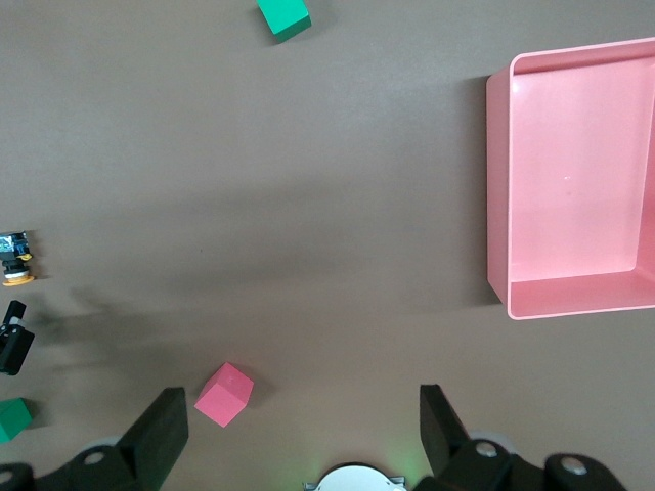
Along the viewing direction, how far away is the spot at (630, 50)? Roughly is fine. Reply in plain English. It's about 467 millimetres away.
So how much further back is the spot at (453, 322) than the spot at (488, 33), then? Roughly is fine. Reply in plain English. About 119 millimetres further away.
Please tell me the depth of the spot at (100, 450) as seen from the camera. Roughly is fine. Reply in plain English. 107 millimetres or so.
Camera-to-spot at (526, 370) range? Roughly is fine. Reply in plain English. Roughly 652 millimetres.
If I drew a straight line from the spot at (453, 322) to the spot at (488, 33), how long would it be? Roughly is fine. Reply in plain English. The distance is about 418 millimetres.
